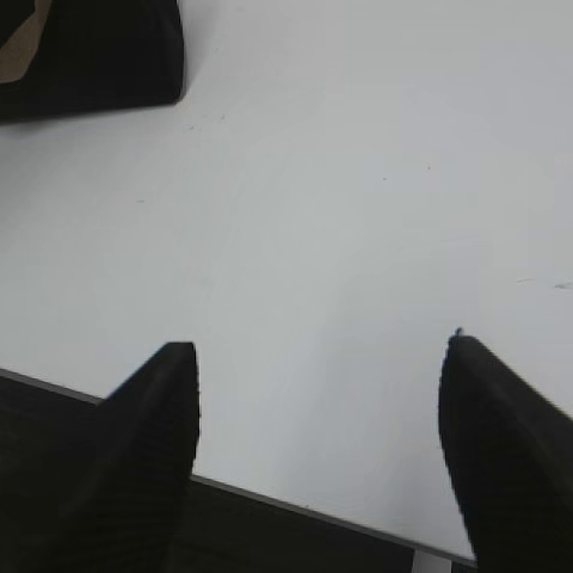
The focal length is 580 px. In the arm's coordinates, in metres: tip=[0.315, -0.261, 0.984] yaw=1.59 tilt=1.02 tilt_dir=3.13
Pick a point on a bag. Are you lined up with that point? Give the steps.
Bag: at (63, 59)
Spot straight below the gripper: (296, 552)
Offset right in the picture ≈ -0.163 m
Offset up in the picture ≈ 0.300 m
Picture right, in the arm's axes = (cos(yaw), sin(yaw)) = (cos(1.59), sin(1.59)) = (-0.019, 1.000)
Picture up, in the arm's axes = (-sin(yaw), cos(yaw)) = (-1.000, -0.019)
Move = offset right × picture right + offset up × picture up = -0.163 × (-0.019, 1.000) + 0.300 × (-1.000, -0.019) = (-0.297, -0.169) m
New position = tip + move = (0.315, -0.261) + (-0.297, -0.169) = (0.018, -0.430) m
Length of the move = √((-0.297)² + (-0.169)²) = 0.342 m
Lined up (within 0.02 m)? 0.342 ≥ 0.02, so no
